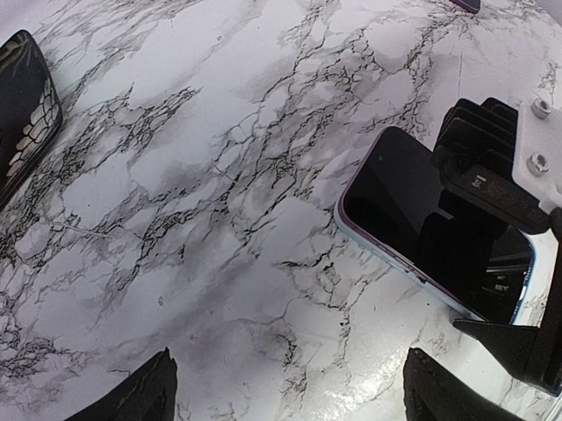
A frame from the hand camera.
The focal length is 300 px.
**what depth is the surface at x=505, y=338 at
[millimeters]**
105

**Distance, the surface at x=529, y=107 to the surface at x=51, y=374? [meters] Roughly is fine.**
0.29

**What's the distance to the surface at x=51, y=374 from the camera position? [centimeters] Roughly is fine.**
14

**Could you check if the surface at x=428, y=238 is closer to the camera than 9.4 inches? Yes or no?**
yes

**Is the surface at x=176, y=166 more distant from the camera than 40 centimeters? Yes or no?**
no

